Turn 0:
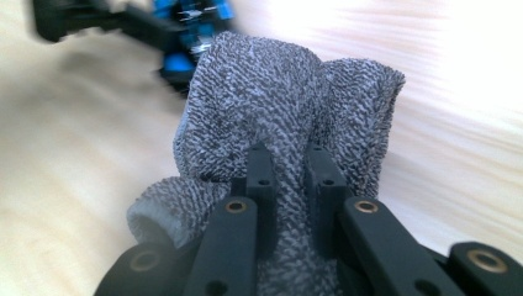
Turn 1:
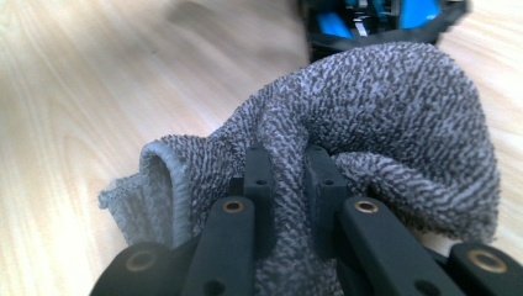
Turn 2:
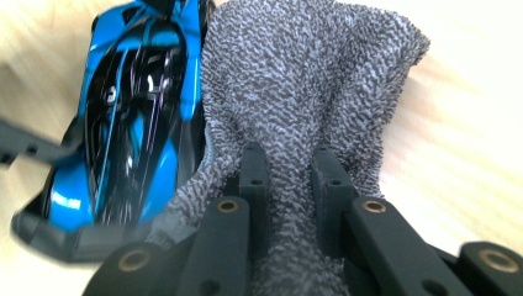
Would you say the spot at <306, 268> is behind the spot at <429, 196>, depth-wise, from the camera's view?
No
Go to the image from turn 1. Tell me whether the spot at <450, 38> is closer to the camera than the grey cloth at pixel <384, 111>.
No
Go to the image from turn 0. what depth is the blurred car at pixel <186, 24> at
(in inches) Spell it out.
Eight inches
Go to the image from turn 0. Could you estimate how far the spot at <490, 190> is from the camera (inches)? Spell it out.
Six inches
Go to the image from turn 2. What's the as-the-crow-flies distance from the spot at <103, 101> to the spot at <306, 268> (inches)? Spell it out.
Four inches
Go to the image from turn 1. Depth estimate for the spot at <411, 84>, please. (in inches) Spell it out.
Three inches
